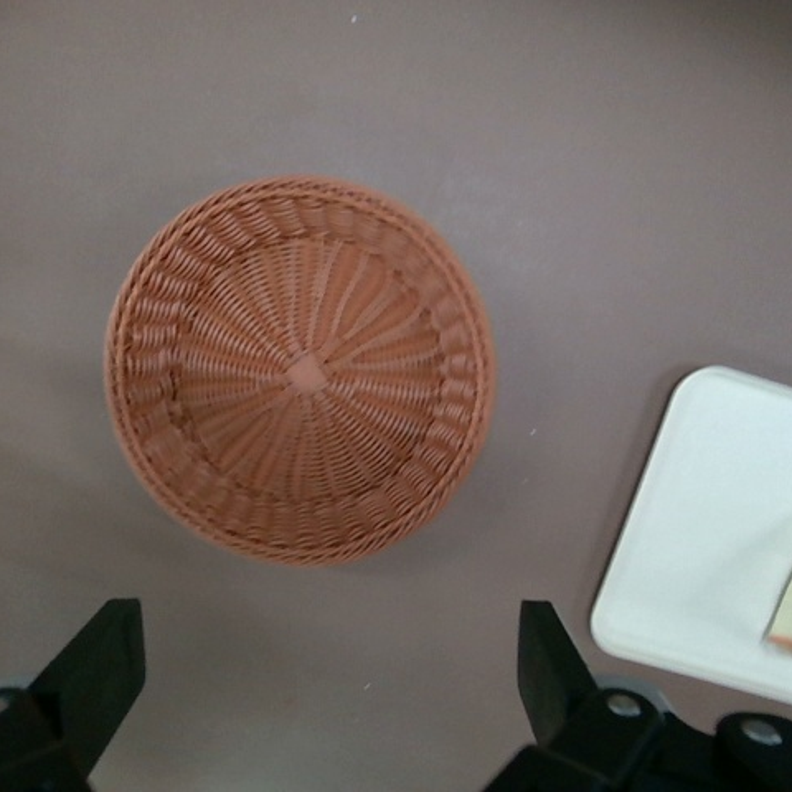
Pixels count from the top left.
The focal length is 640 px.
**Question:** Determine if the round reddish-brown wicker basket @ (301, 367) is positioned left of the end effector.
**Answer:** Yes

**Question:** tcp to the round reddish-brown wicker basket along the approach axis, how far
Use a full sentence.
**Answer:** Measured along the approach axis, the fingertips are short of the round reddish-brown wicker basket by 36.7 centimeters.

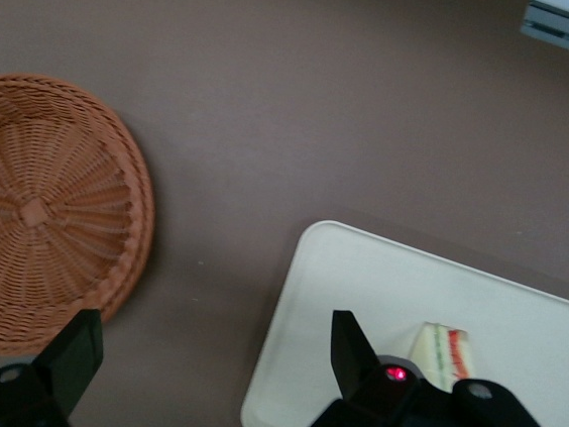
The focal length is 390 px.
**Question:** Determine if the basket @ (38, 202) is positioned left of the end effector.
**Answer:** Yes

**Question:** tcp to the basket along the approach axis, how far
Use a full sentence.
**Answer:** Measured along the approach axis, the fingertips are short of the basket by 28.6 centimeters.

